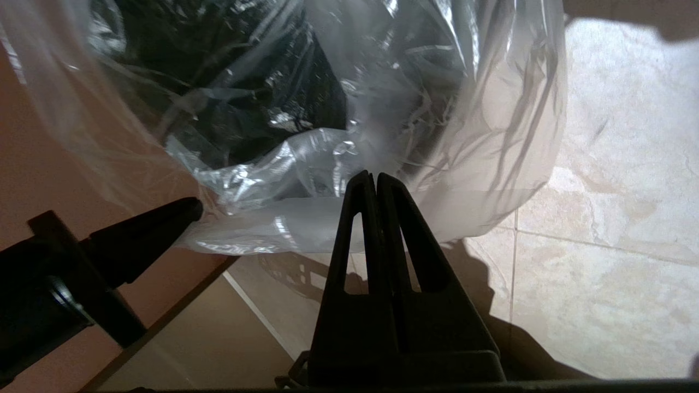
Pixel (521, 334) is less than 13 inches from camera, true? Return a boolean. false
Pixel (79, 172) — depth? about 23.3 inches
How far is pixel (614, 95) from me, looking through this camera? about 12.8 inches
How much distance separates the camera from pixel (238, 328)? about 49.2 inches
